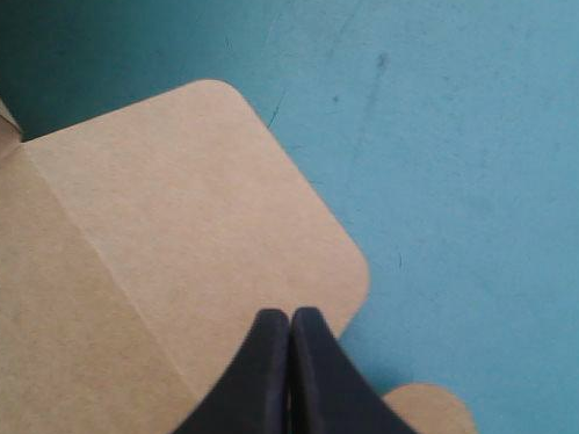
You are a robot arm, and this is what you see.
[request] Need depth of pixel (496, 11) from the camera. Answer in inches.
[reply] I'd estimate 14 in.
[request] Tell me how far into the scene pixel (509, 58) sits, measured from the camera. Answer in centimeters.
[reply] Estimated at 35 cm.
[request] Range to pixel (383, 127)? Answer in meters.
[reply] About 0.34 m from the camera.
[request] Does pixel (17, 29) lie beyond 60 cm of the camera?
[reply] no
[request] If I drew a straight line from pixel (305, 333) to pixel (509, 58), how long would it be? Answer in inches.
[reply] Straight line: 12 in.
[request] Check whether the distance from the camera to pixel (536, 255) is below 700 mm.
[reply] yes
